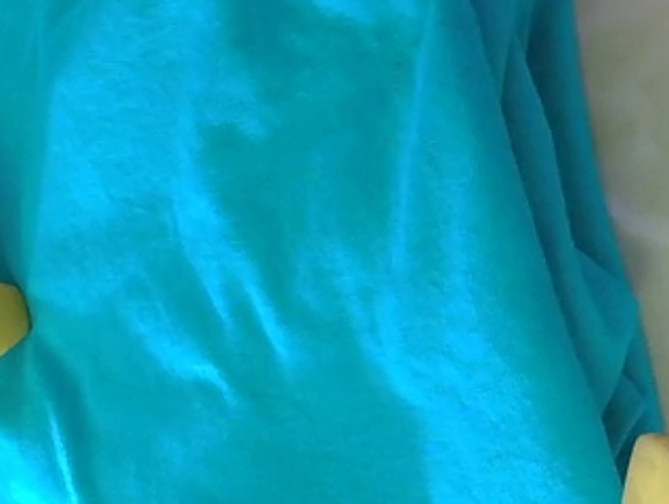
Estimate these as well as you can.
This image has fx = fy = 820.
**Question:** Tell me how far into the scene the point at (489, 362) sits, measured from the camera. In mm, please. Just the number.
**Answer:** 148

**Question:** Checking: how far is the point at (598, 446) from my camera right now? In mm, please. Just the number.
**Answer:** 143

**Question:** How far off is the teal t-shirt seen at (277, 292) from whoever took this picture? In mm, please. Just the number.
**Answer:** 180

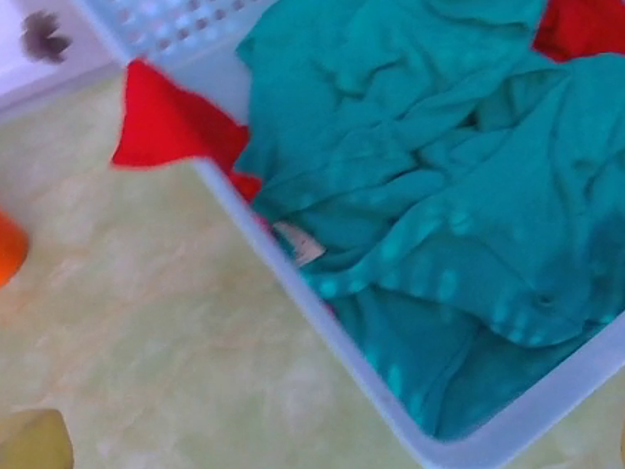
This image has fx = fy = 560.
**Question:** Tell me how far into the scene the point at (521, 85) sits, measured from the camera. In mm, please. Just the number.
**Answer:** 279

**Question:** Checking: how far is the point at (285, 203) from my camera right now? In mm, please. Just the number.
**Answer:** 275

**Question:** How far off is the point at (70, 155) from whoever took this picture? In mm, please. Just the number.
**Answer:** 367

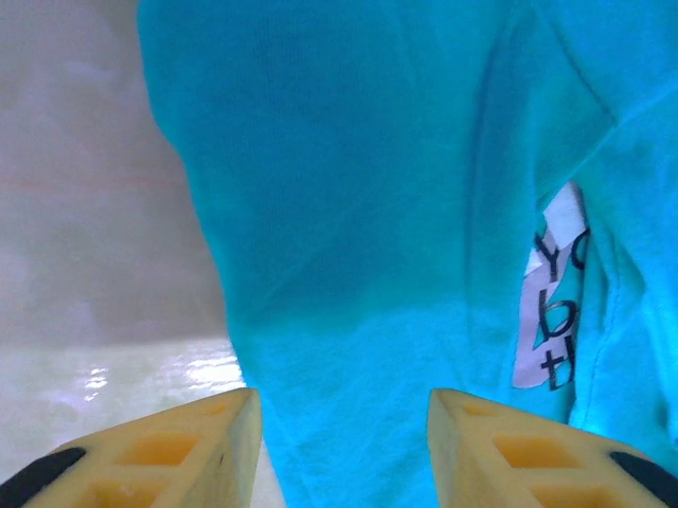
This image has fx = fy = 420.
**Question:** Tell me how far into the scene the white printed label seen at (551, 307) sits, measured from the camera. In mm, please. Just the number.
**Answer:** 127

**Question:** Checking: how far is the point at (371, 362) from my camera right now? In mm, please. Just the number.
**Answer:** 104

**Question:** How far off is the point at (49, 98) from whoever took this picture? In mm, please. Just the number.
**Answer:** 83

